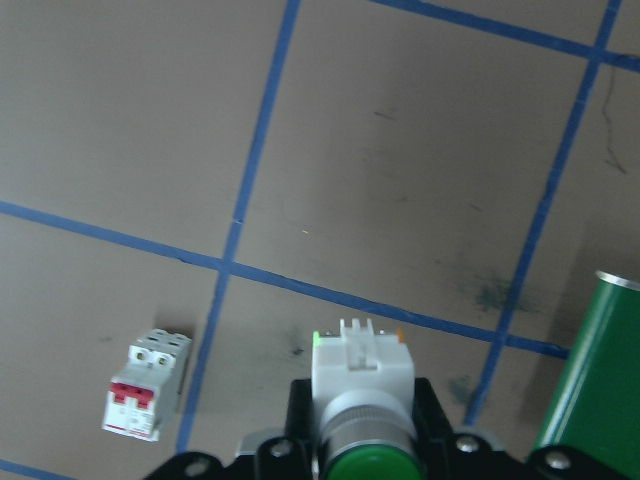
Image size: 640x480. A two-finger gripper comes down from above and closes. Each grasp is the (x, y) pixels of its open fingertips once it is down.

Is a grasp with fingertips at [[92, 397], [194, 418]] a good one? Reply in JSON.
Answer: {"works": true}

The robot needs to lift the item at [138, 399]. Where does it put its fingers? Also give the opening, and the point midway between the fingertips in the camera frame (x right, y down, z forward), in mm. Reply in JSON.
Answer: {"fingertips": [[98, 374], [195, 404]], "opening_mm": 81, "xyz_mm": [-143, 122, 371]}

